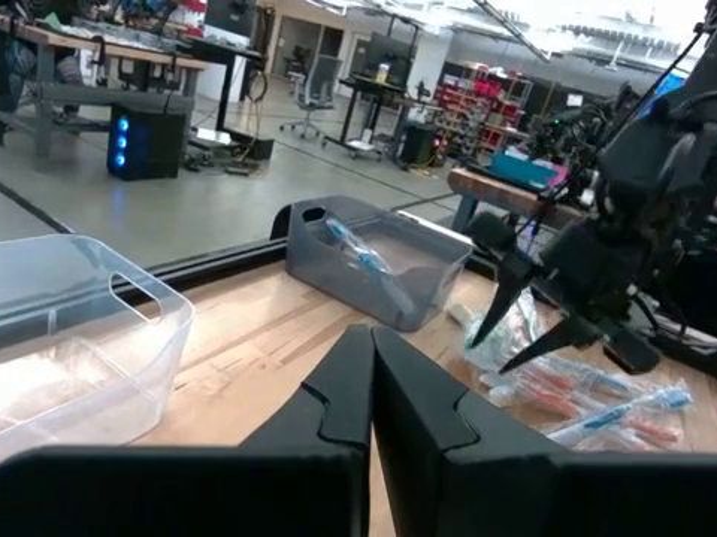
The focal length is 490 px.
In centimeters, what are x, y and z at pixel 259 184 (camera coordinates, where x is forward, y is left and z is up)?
(413.4, 86.3, 72.7)

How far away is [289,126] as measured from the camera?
5.387 metres

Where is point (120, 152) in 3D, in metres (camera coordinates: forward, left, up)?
(3.262, 1.665, 0.809)

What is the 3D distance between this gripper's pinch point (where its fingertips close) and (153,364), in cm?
21.2

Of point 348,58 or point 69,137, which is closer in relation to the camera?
point 69,137

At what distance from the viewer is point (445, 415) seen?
0.221ft

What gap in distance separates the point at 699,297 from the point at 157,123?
3.260 m

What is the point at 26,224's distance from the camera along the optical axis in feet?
7.709

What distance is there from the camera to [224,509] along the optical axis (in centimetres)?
3.5

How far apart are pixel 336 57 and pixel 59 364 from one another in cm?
527.6

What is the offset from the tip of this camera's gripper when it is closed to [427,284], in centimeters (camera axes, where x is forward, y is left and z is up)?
(40.2, -6.9, 0.4)

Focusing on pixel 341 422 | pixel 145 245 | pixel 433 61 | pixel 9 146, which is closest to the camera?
pixel 341 422

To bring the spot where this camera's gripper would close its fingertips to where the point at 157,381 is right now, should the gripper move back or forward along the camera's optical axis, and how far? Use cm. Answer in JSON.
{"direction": "forward", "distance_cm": 17.8}

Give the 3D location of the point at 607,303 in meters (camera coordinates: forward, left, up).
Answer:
(0.420, -0.208, -0.030)

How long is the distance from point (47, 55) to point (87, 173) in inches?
30.34

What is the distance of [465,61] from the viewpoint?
4946 mm

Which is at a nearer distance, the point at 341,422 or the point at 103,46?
the point at 341,422

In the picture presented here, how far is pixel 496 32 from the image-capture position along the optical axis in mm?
4778

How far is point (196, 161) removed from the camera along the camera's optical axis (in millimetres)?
4024

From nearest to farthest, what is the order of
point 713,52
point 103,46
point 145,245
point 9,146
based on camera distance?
point 713,52 → point 145,245 → point 103,46 → point 9,146

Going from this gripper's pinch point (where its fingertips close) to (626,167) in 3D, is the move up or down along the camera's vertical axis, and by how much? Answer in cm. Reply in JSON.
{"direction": "up", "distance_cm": 9.3}

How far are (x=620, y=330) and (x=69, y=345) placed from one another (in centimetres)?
42.7

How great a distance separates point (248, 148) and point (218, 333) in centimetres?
435.6

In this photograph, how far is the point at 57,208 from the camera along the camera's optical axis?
264.0 centimetres

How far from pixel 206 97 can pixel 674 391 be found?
4957mm

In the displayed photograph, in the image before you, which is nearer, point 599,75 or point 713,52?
point 713,52

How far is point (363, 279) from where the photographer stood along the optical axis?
20.92 inches
